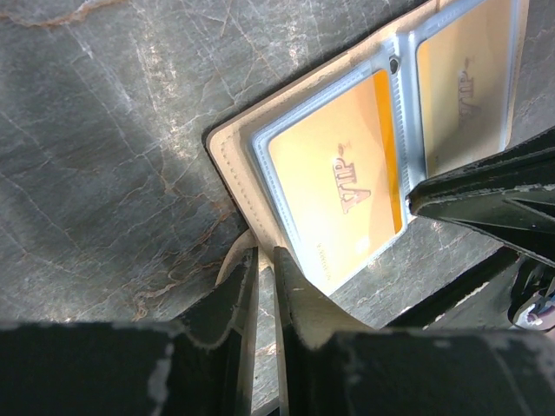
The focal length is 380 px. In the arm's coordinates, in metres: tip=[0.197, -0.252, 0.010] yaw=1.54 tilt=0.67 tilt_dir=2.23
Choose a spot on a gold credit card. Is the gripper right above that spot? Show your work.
Gold credit card: at (465, 62)
Going straight down, the gripper lands at: (259, 249)
Error right in the picture ≈ 0.096 m
Error up in the picture ≈ 0.068 m
Picture right, in the arm's axes = (cos(yaw), sin(yaw)) = (cos(1.54), sin(1.54)) = (0.031, 1.000)
Picture up, in the arm's axes = (-sin(yaw), cos(yaw)) = (-1.000, 0.031)
Move = error right · picture right + error up · picture up = 0.096 · (0.031, 1.000) + 0.068 · (-1.000, 0.031) = (-0.065, 0.098) m
Target = tip + move = (0.197, -0.252) + (-0.065, 0.098) = (0.132, -0.154) m
Distance to move = √((-0.065)² + 0.098²) = 0.118 m
Lined up (within 0.02 m)? 0.118 ≥ 0.02, so no
